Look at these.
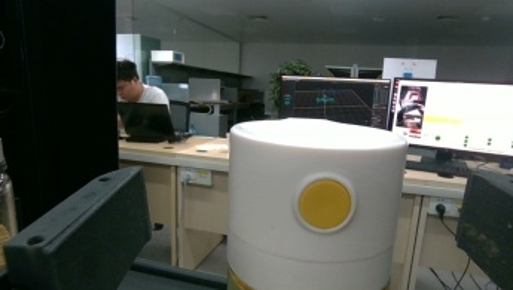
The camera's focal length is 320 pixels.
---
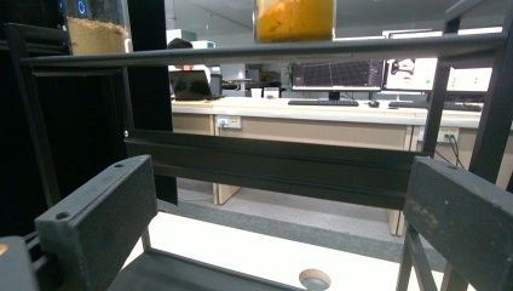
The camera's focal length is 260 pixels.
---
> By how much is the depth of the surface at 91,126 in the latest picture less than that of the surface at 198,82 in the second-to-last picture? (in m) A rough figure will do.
3.2 metres.
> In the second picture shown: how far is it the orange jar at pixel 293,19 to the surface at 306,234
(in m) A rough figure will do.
About 1.6 metres.
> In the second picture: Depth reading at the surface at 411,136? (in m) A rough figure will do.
About 1.3 metres.
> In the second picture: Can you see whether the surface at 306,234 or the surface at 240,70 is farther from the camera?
The surface at 240,70.
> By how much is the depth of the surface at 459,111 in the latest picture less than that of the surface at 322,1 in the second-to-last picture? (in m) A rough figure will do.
2.7 metres.
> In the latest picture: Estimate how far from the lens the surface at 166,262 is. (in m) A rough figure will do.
About 0.4 metres.
